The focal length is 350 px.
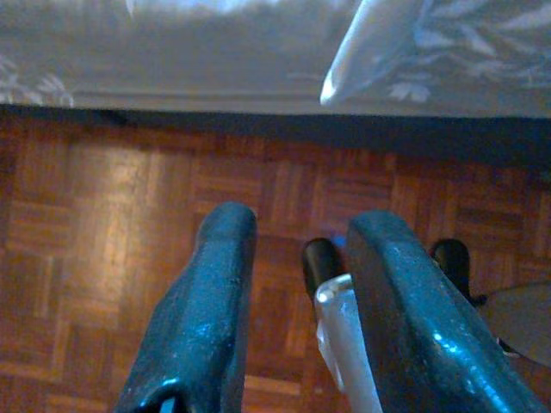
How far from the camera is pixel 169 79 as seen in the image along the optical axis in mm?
368

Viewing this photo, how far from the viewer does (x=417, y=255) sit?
0.237 ft

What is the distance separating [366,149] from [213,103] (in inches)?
13.21

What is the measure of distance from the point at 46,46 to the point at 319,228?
19.41 inches

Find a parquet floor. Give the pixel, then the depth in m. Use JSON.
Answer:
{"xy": [102, 215], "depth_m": 0.689}

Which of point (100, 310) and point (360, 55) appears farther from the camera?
point (100, 310)

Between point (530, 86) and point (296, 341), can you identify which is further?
point (296, 341)

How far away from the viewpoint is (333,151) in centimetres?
65.8

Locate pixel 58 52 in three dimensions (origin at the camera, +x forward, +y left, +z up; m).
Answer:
(0.350, 0.224, 0.158)

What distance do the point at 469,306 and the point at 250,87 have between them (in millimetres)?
335

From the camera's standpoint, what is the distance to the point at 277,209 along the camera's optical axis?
26.38 inches

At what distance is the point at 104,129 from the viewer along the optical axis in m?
0.683

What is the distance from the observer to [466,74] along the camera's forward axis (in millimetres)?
275

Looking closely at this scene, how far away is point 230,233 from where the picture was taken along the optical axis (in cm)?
7.8

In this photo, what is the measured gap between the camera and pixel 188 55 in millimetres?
322

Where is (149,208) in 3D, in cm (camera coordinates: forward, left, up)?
(68.5, 25.4, -0.4)

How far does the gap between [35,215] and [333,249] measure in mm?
607

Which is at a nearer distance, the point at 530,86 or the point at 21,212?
the point at 530,86
